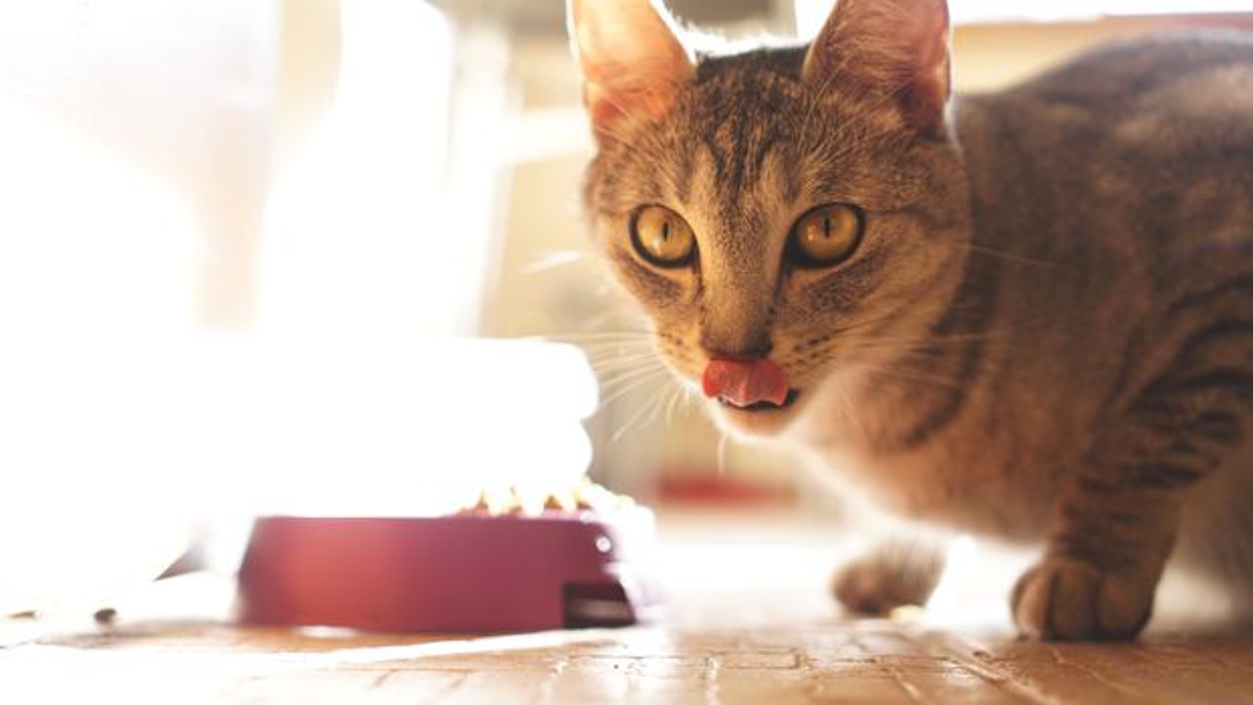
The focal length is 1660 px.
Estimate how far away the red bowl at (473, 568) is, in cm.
40.6
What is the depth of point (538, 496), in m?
0.434
